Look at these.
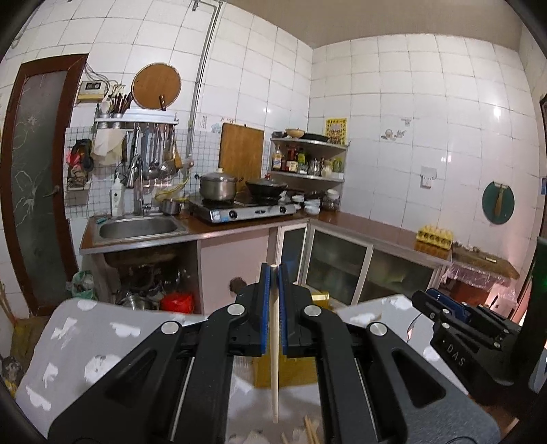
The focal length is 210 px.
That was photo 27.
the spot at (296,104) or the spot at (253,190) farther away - the spot at (296,104)
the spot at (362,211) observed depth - 1.89 meters
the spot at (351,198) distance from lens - 1.96 meters
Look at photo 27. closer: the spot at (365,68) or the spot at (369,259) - the spot at (369,259)
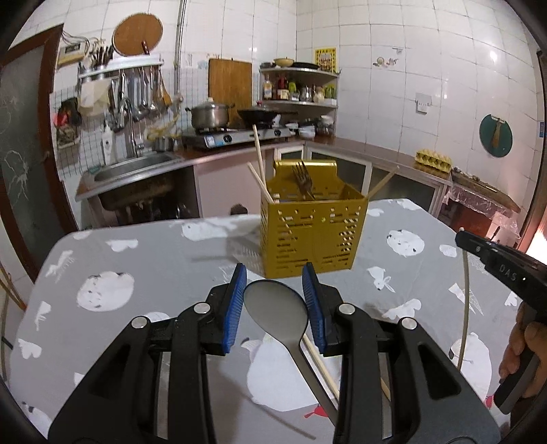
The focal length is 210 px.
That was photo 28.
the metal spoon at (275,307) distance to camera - 0.11 meters
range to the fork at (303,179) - 0.33 meters
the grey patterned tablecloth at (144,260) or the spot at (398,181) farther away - the spot at (398,181)
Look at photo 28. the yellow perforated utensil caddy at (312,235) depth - 0.30 meters
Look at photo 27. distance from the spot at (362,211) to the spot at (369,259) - 0.71 meters
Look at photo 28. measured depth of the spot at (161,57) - 0.99 meters
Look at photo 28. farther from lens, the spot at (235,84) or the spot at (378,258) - the spot at (235,84)
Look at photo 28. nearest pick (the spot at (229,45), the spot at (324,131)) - the spot at (229,45)
